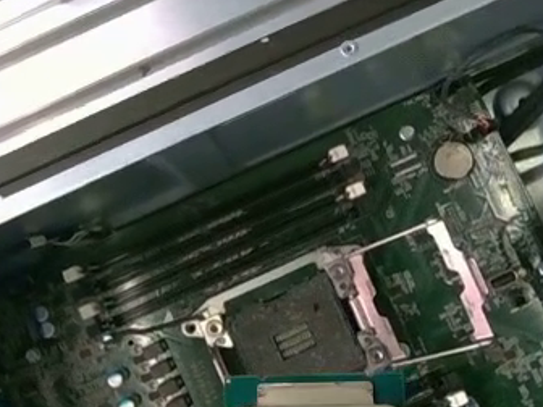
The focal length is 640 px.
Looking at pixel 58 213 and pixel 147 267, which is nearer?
pixel 58 213

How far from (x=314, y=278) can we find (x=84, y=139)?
0.553 ft

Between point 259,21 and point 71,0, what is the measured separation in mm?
111

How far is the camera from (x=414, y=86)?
0.329 meters

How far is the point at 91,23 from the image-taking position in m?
0.377

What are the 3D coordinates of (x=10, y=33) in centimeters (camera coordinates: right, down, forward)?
(-15.3, -10.0, 37.8)

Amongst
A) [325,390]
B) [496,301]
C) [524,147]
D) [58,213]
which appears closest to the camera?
[325,390]

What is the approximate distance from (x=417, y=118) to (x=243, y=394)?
0.726 ft

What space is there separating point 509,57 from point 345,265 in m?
0.148

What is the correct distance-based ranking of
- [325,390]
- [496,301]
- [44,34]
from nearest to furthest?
[325,390] → [496,301] → [44,34]

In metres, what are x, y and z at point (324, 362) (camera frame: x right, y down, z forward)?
(0.027, 0.081, 0.326)

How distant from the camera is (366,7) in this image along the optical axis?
0.632 ft

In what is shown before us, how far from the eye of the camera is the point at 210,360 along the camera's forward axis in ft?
1.086

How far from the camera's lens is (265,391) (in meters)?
0.158

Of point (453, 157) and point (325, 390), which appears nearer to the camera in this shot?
point (325, 390)

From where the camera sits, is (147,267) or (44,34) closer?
(147,267)

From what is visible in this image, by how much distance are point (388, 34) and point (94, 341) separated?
0.227 meters

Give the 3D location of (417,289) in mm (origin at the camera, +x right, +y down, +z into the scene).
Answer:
(76, 45, 331)

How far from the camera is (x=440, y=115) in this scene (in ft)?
1.115

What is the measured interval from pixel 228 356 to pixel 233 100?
17.6cm

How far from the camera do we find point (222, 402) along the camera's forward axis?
0.329 meters

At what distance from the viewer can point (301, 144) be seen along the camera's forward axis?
0.337 meters

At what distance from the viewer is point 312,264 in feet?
1.091
